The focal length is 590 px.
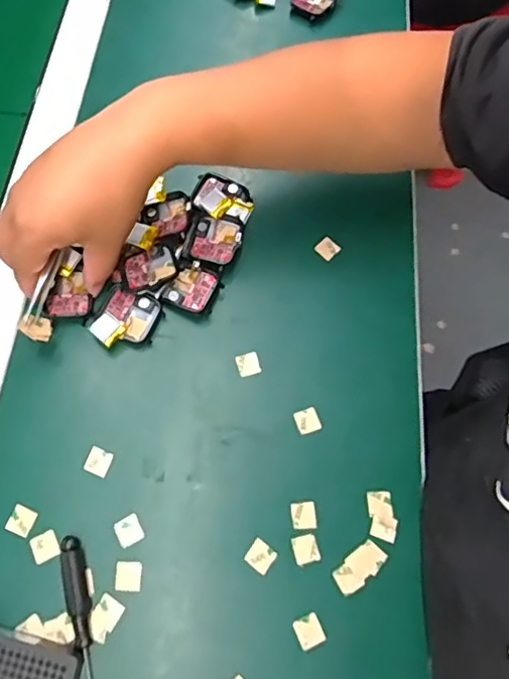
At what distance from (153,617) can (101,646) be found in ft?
0.111

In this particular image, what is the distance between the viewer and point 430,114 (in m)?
0.374

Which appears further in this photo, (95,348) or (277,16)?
(277,16)

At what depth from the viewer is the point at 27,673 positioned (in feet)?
1.199

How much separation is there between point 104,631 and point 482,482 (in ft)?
0.791

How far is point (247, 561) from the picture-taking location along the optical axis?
1.330 ft

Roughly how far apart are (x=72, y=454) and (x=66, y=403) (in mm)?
35

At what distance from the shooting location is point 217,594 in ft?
1.311

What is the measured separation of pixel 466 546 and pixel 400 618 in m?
0.073

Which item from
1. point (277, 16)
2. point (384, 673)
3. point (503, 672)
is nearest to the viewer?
point (503, 672)

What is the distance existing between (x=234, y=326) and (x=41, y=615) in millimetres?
219

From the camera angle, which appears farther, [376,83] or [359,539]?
[359,539]

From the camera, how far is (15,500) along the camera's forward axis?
0.402 m

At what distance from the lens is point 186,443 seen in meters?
0.420

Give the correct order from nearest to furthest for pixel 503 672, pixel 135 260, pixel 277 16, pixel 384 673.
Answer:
pixel 503 672, pixel 384 673, pixel 135 260, pixel 277 16

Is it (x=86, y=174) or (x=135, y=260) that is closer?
(x=86, y=174)

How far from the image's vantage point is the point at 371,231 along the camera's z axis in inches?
19.10

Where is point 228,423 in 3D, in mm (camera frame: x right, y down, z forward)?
(-20, 55, 427)

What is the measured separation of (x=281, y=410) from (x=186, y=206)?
0.558 feet

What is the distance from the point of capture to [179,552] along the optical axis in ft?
1.323

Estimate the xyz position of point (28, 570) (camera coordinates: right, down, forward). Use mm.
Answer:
(-144, 142, 392)

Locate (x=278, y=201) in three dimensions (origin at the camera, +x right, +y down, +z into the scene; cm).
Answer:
(1.9, -11.5, 47.3)

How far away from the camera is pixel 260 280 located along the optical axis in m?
0.455
